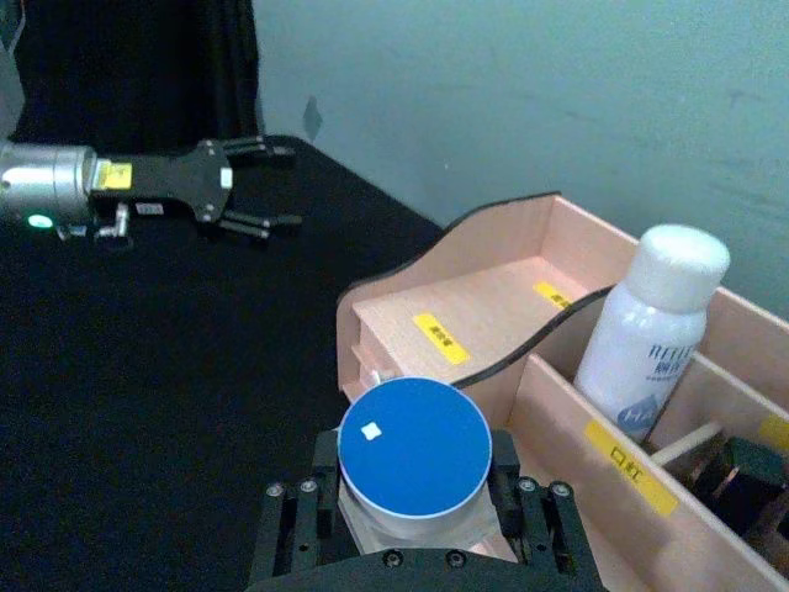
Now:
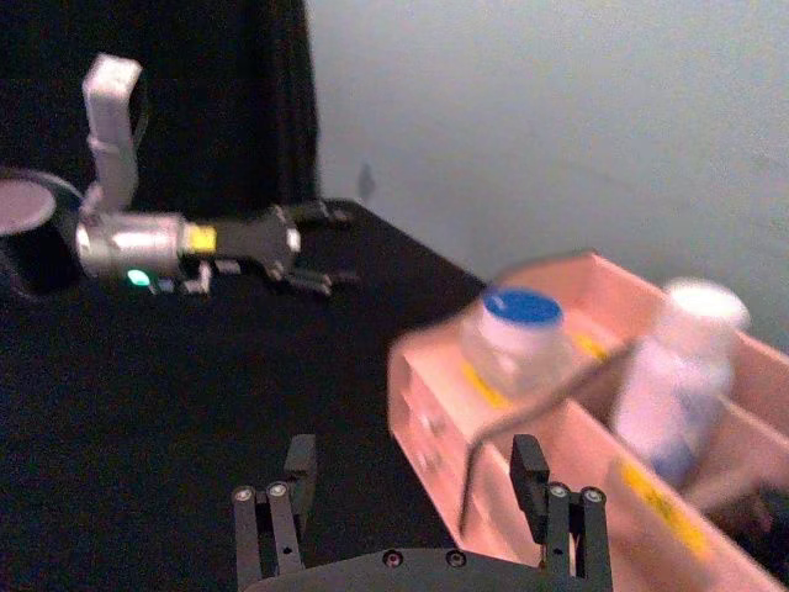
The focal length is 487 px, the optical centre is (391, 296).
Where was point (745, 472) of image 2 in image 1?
[708, 423]
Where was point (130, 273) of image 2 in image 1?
[29, 217]
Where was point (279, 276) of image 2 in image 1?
[210, 220]
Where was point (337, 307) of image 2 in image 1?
[277, 254]
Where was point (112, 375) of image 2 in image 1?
[24, 334]
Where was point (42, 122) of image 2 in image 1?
out of view
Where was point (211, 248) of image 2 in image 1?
[127, 188]
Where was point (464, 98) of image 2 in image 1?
[419, 20]
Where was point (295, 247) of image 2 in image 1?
[228, 187]
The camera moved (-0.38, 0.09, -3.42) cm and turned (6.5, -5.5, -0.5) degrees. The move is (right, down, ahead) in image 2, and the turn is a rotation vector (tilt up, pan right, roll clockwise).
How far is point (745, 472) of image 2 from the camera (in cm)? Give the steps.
Same point in image 1: (708, 423)
Lens distortion: small
Without the rotation = (708, 423) rotated by (-6.5, 5.5, 0.5) degrees = (792, 499)
Shift in x = 792 − 745 = 47 px
Pixels from centre = 792 − 391 = 401 px
Depth = (focal length × move right − pixels from centre × move ahead) ÷ shift = (487 × (-0.38) − 401 × (-3.42)) ÷ 47 = (-185.06 − (-1371.42)) ÷ 47 = 1186.36 ÷ 47 = 25.2 cm
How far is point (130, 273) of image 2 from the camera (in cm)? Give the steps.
Same point in image 1: (29, 217)
Lens distortion: small
Without the rotation = (29, 217) rotated by (-6.5, 5.5, 0.5) degrees = (101, 273)
Shift in x = 101 − 130 = -29 px
Pixels from centre = 101 − 391 = -290 px
Depth = (focal length × move right − pixels from centre × move ahead) ÷ shift = (487 × (-0.38) − (-290) × (-3.42)) ÷ (-29) = (-185.06 − 991.8) ÷ (-29) = -1176.86 ÷ (-29) = 40.6 cm
